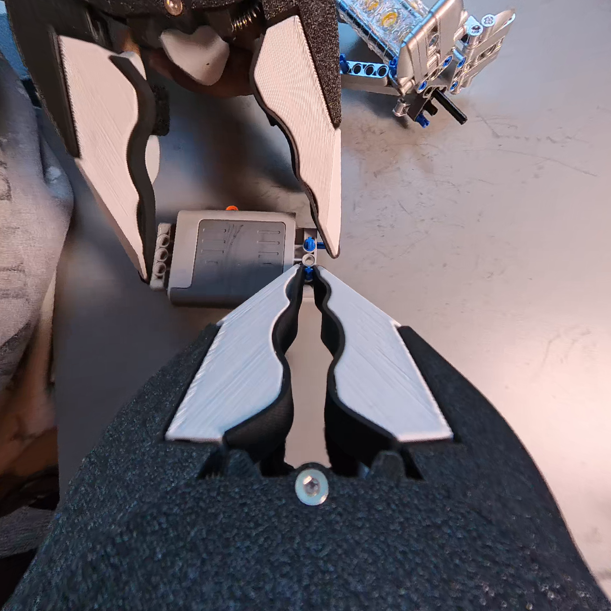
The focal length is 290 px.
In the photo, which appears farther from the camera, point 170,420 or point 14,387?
point 14,387

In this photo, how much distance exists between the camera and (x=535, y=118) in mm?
197

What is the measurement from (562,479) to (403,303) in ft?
0.424

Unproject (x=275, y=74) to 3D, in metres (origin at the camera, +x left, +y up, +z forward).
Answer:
(0.012, 0.092, 0.114)

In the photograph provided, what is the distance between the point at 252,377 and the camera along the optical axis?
0.079 meters

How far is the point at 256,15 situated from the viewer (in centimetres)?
10.8

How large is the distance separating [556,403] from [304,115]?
0.206m

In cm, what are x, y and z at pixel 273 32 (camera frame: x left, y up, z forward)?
(1.2, 10.2, 10.8)

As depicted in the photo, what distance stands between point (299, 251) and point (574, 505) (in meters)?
0.205

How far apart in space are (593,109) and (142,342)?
1.120 feet

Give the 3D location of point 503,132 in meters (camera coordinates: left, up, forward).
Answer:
(-0.137, 0.120, 0.196)

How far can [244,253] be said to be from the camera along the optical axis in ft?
0.502

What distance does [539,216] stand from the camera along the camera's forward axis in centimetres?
18.5

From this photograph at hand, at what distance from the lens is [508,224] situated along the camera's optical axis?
185mm

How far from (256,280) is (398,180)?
0.395 feet

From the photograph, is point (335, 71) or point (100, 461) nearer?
point (100, 461)

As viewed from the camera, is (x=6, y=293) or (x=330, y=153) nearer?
(x=330, y=153)

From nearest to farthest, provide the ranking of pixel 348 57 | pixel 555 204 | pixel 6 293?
pixel 6 293 < pixel 555 204 < pixel 348 57

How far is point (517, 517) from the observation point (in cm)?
5.1

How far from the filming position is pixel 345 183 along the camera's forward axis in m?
0.193

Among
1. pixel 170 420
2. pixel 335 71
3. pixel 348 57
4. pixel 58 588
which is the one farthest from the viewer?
pixel 348 57

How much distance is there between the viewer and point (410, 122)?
0.653 ft

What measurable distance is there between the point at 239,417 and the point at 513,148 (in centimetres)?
24.1
